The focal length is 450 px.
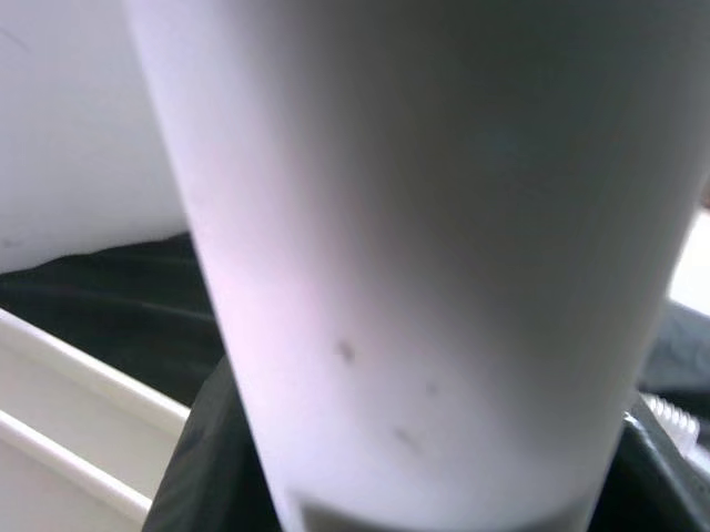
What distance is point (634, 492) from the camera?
62mm

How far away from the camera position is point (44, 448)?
0.289 metres

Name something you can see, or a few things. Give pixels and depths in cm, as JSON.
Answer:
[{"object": "leg", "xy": [433, 255], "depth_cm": 4.5}]

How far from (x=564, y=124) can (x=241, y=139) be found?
3.1cm

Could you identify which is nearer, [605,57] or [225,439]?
[605,57]

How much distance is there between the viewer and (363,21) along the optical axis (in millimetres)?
38

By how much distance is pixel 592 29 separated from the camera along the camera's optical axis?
39 mm

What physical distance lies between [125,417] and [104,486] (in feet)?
0.159

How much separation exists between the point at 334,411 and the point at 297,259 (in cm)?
2.0

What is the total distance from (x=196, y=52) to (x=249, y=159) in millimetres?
11

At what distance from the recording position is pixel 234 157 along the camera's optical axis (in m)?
0.047

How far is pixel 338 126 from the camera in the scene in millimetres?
41

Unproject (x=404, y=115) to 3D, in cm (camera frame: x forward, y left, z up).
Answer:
(4.0, -0.4, 1.3)

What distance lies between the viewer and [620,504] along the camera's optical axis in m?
0.063

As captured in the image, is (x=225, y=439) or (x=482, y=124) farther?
(x=225, y=439)

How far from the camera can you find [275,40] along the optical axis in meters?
0.040

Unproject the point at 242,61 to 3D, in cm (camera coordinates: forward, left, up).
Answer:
(4.2, 1.1, 1.9)
